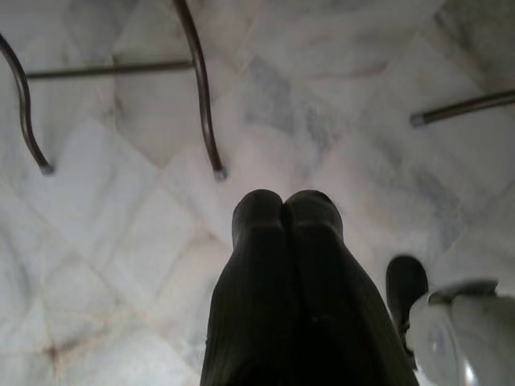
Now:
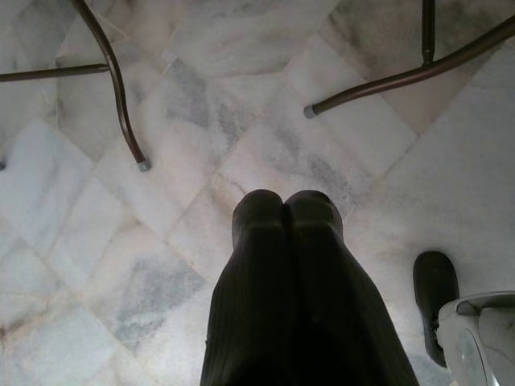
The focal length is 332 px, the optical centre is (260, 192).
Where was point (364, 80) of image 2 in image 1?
[479, 87]
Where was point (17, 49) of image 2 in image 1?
[68, 43]
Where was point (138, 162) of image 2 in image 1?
[216, 169]
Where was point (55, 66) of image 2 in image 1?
[111, 61]
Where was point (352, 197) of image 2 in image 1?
[464, 216]
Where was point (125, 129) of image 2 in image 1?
[207, 133]
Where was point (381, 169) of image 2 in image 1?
[499, 186]
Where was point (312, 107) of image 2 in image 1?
[421, 117]
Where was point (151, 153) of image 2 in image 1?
[227, 161]
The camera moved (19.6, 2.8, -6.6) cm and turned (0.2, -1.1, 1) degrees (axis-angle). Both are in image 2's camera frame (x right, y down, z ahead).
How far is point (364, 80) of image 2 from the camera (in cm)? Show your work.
Match in image 1: (479, 87)
Lens distortion: small
Corrected for the turn = (479, 87) rotated by (-0.2, 1.1, -1) degrees = (486, 83)
Disparity in x = 486 − 364 = 122 px
Pixels from centre = 486 − 260 = 226 px
Depth = (focal length × move right − pixels from centre × move ahead) ÷ disparity = (332 × 19.6 − 226 × (-6.6)) ÷ 122 = (6507.2 − (-1491.6)) ÷ 122 = 7998.8 ÷ 122 = 65.6 cm
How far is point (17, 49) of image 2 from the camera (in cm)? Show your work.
Match in image 1: (68, 43)
Lens distortion: small
Corrected for the turn = (68, 43) rotated by (-0.2, 1.1, -1) degrees = (74, 49)
Disparity in x = 74 − 17 = 57 px
Pixels from centre = 74 − 260 = -186 px
Depth = (focal length × move right − pixels from centre × move ahead) ÷ disparity = (332 × 19.6 − (-186) × (-6.6)) ÷ 57 = (6507.2 − 1227.6) ÷ 57 = 5279.6 ÷ 57 = 92.6 cm
